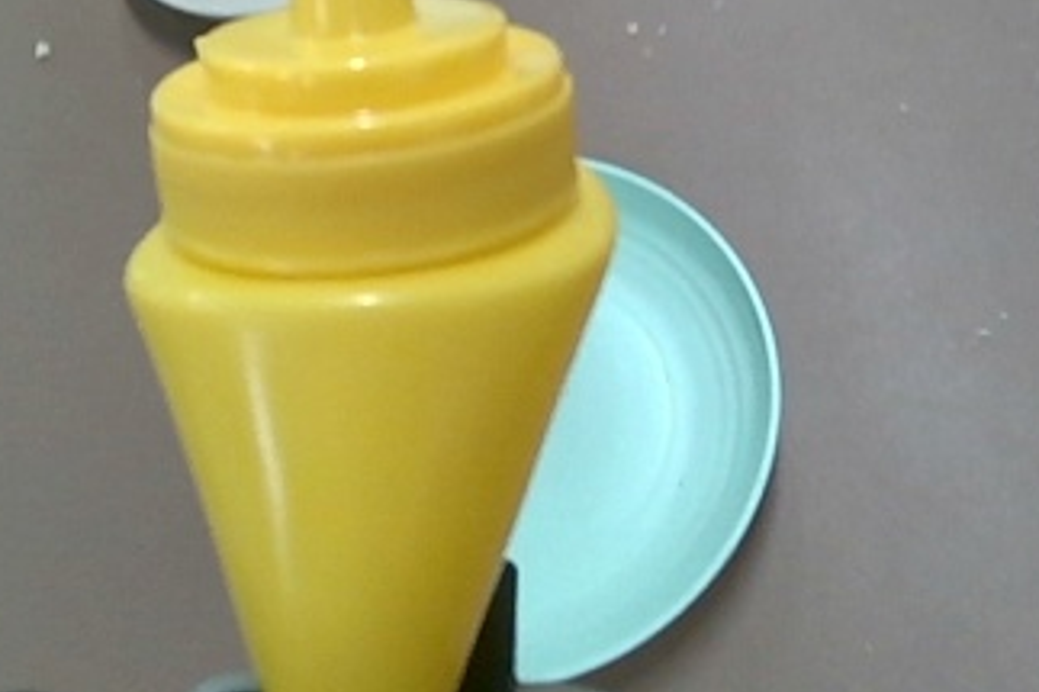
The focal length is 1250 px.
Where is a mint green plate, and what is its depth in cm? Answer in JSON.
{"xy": [657, 458], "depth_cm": 43.5}
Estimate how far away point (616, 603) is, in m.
0.41
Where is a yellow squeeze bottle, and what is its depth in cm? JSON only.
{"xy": [365, 281], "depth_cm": 10.5}
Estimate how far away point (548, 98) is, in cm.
11.1
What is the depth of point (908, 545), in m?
0.41
